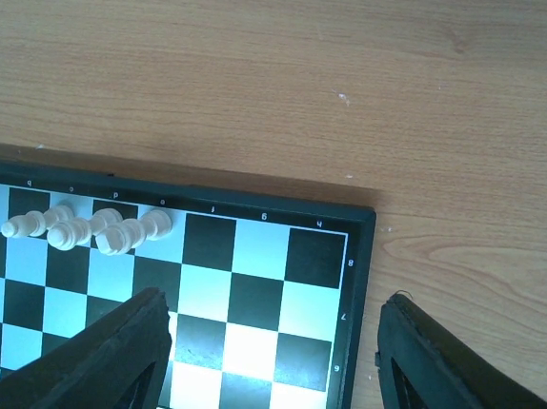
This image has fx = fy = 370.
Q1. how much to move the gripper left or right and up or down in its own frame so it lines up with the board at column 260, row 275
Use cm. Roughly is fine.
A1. The gripper should go 1 centimeter left and 7 centimeters down.

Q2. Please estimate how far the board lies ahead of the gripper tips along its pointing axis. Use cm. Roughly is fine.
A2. 10 centimeters forward.

